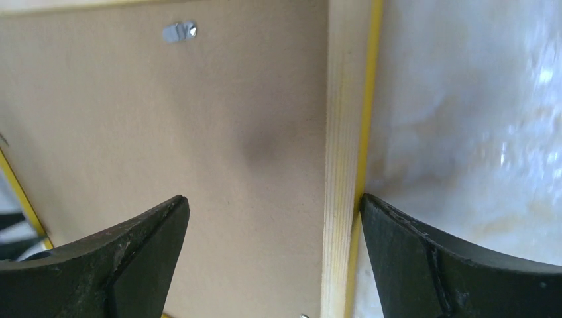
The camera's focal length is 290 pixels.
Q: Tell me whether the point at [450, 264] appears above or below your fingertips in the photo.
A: Below.
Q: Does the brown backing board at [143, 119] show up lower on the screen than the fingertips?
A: No.
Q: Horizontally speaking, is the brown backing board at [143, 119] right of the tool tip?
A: no
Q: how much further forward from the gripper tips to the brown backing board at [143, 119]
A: Roughly 7.7 centimeters.
